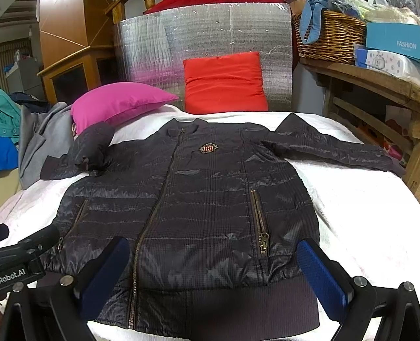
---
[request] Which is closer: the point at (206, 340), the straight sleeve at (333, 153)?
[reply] point at (206, 340)
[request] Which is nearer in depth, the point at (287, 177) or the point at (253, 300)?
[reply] point at (253, 300)
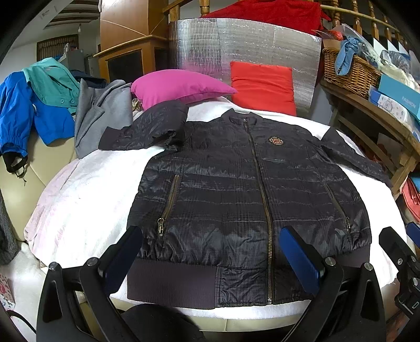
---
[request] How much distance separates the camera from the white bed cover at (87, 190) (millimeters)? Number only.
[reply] 336
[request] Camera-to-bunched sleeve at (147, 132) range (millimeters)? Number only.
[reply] 401
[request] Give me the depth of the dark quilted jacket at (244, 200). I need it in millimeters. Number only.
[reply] 256
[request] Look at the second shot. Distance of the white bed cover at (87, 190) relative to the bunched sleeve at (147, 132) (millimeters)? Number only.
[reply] 228
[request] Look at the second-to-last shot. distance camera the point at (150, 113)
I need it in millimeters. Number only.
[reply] 738
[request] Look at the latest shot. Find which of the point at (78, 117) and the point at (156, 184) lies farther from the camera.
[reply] point at (78, 117)
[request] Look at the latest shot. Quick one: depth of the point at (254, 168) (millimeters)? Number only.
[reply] 318
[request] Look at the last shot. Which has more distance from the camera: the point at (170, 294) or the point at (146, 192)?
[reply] point at (146, 192)
